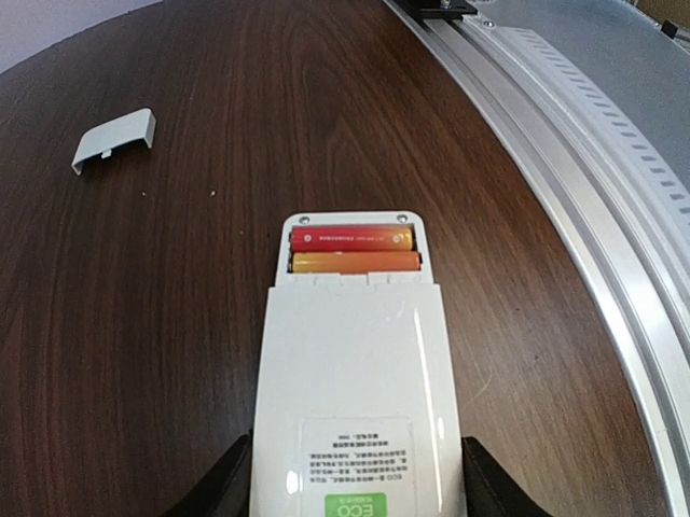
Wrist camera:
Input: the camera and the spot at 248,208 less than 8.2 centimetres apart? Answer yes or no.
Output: No.
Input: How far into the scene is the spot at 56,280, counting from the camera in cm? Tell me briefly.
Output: It's about 14.0 centimetres away.
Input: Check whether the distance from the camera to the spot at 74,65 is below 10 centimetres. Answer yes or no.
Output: No.
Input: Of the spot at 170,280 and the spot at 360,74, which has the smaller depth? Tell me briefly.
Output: the spot at 170,280
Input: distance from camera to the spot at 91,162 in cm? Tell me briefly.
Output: 18.4 centimetres.
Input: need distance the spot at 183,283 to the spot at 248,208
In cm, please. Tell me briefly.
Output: I'd say 4.5 centimetres.
